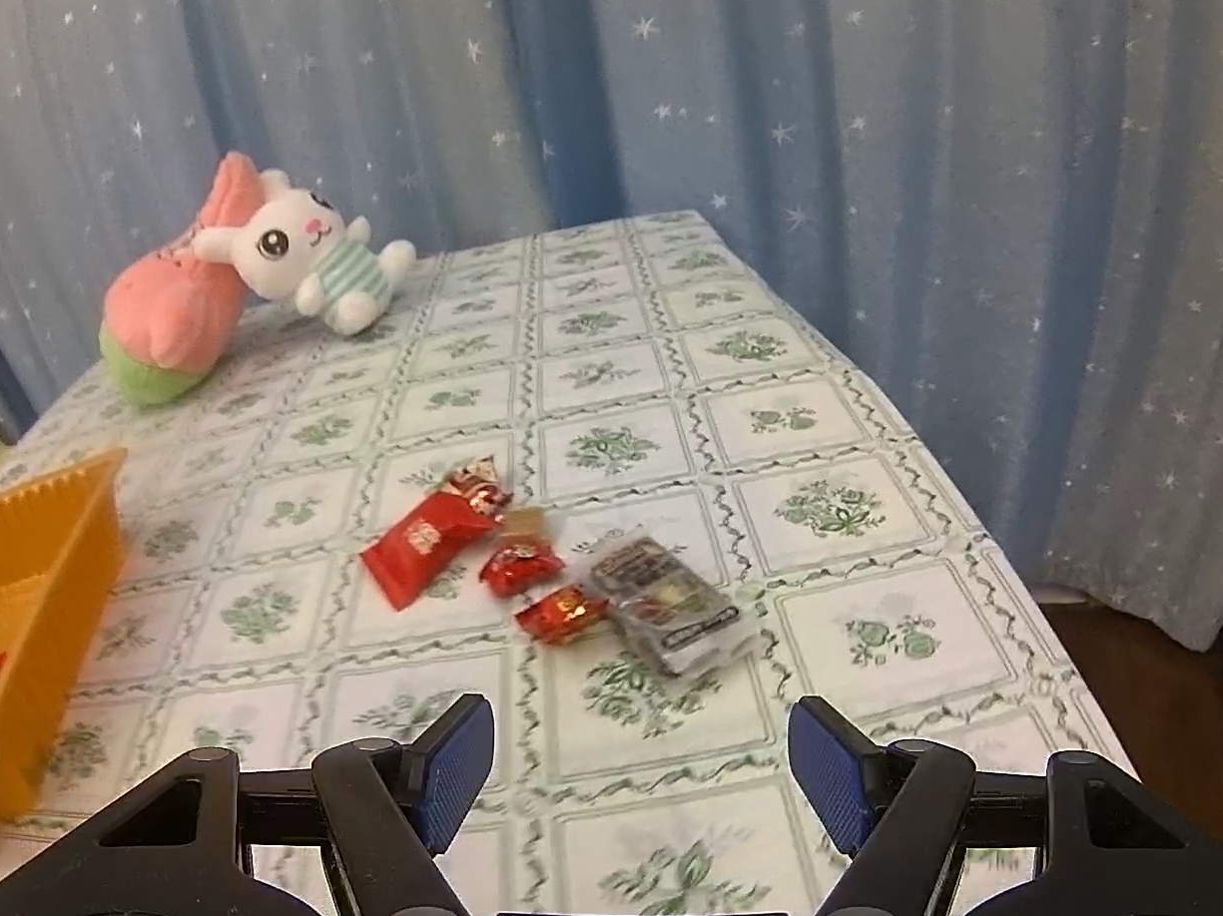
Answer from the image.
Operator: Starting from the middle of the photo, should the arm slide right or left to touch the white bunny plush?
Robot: Left
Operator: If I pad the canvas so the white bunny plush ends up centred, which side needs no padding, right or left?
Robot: Right
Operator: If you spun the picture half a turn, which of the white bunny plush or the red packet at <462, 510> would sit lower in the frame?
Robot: The white bunny plush
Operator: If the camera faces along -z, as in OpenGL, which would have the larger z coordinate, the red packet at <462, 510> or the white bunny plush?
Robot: The red packet
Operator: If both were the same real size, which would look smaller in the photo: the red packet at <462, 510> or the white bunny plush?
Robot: The white bunny plush
